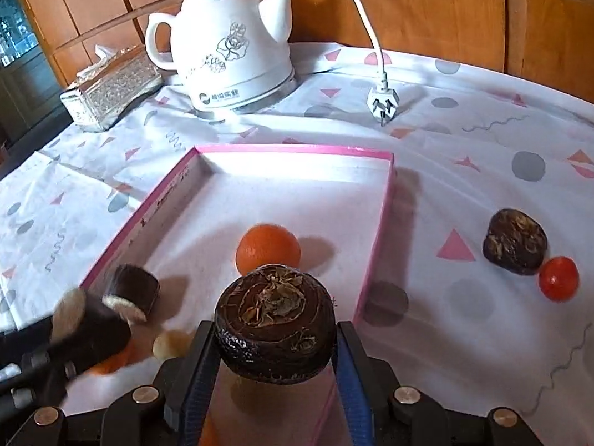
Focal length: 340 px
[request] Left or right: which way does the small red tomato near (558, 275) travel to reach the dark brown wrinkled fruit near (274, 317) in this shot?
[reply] left
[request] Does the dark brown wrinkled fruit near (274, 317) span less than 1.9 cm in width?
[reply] nope
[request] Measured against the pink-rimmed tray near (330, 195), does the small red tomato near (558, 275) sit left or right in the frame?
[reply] right
